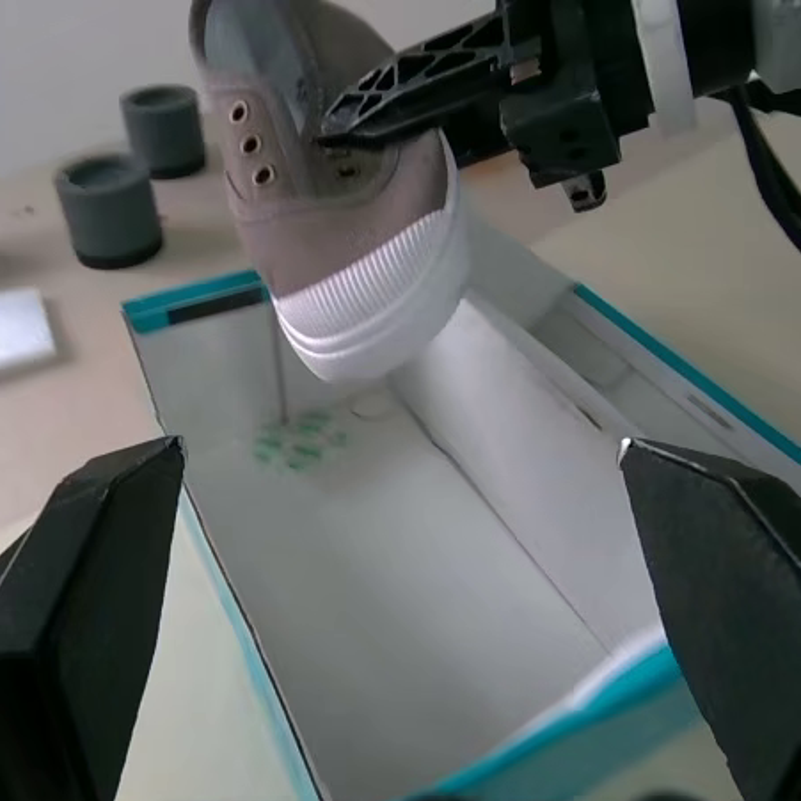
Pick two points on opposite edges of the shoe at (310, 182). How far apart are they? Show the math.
True size ≈ 7.2 cm
Endpoints: (230, 202), (449, 149)
Apparent size = √((449 − 230)² + (202 − 149)²) = 225 px
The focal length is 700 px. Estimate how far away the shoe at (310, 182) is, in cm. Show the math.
Depth = focal length × true size ÷ apparent size = 700 × 7.2 ÷ 225 = 22.4 cm
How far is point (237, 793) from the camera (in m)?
0.217
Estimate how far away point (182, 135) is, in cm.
54.3
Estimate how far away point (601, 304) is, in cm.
33.9
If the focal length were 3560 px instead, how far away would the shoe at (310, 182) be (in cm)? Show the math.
Depth = focal length × true size ÷ apparent size = 3560 × 7.2 ÷ 225 = 113.9 cm
